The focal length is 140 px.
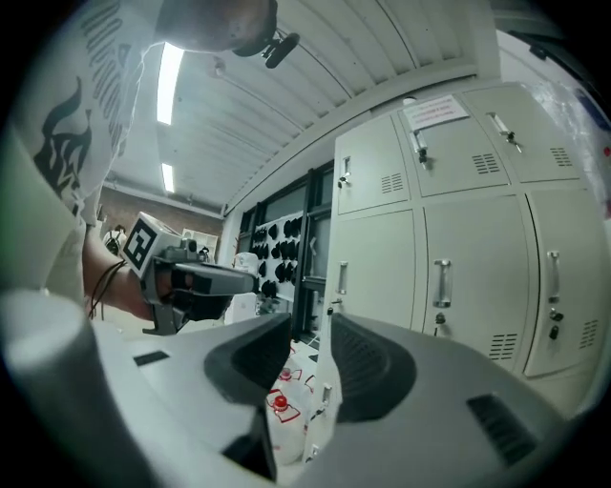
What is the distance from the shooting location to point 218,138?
1644mm

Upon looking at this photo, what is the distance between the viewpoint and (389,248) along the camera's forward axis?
14.91 inches

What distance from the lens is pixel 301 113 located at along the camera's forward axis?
133.2 centimetres

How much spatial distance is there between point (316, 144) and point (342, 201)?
140.5 cm

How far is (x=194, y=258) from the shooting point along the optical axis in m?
0.194

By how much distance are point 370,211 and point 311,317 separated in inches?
65.06

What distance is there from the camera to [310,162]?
1.787 m

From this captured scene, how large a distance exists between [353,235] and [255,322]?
0.435 metres

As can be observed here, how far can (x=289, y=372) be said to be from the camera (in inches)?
30.44

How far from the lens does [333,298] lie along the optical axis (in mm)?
473

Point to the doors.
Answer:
[468, 257]

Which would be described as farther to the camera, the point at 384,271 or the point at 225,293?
the point at 384,271

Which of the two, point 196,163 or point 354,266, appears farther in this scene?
point 196,163

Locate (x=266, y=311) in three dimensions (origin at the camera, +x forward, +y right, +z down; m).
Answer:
(2.269, -0.742, 1.153)

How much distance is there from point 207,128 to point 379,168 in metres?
2.363

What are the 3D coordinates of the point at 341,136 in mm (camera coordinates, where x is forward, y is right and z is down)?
(616, 154, -536)

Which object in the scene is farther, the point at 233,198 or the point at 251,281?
the point at 233,198

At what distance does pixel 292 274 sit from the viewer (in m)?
1.856
